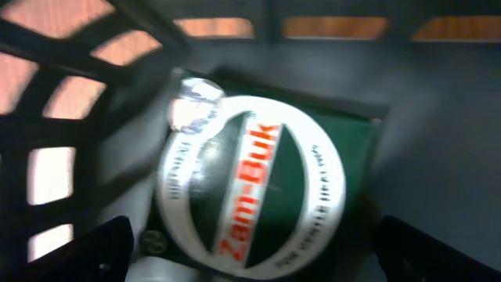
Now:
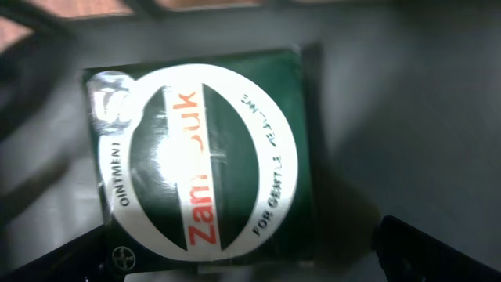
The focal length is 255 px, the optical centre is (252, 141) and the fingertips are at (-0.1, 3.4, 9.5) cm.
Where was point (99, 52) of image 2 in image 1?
[205, 62]
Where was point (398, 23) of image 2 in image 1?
out of view
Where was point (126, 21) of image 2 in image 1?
[244, 44]
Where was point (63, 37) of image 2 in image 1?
[179, 47]
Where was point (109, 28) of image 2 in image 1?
[225, 47]
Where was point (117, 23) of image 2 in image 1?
[235, 44]
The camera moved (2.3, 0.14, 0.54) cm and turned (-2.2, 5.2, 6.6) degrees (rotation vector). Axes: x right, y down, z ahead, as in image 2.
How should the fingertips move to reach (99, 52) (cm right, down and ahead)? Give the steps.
In image 1: (205, 62)
Lens distortion: small
With the camera's turn undone = (205, 62) rotated by (2.2, -5.2, -6.6) degrees = (170, 57)
Shift in x = 170 - 99 = 71 px
Pixels from centre = 170 - 252 = -82 px
Depth = (focal length * move right - pixels from centre * move ahead) / shift = (255 * 2.3 - (-82) * 0.54) / 71 = (586.5 - (-44.28)) / 71 = 630.78 / 71 = 8.9 cm
Right of the camera = (x - centre x) * depth / focal length = (99 - 252) * 8.9 / 255 = -5.3 cm
Down from the camera = (y - centre y) * depth / focal length = (52 - 141) * 8.9 / 255 = -3.1 cm
From the fingertips = (right, down, depth) - fingertips = (-5.3, -3.1, 8.9) - (-0.1, 3.4, 9.5) = (-5.2, -6.5, -0.6) cm
Would the fingertips close on that exact spot? no
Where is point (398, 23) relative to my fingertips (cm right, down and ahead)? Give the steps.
In image 1: out of view, so can't triangulate
Estimated depth ≈ 8.6 cm
Right of the camera = (x - centre x) * depth / focal length = (398 - 252) * 8.6 / 255 = 4.9 cm
Down from the camera = (y - centre y) * depth / focal length = (23 - 141) * 8.6 / 255 = -4.0 cm
From the fingertips = (right, down, depth) - fingertips = (4.9, -4.0, 8.6) - (-0.1, 3.4, 9.5) = (5.0, -7.4, -0.9) cm
Would the fingertips close on that exact spot? no
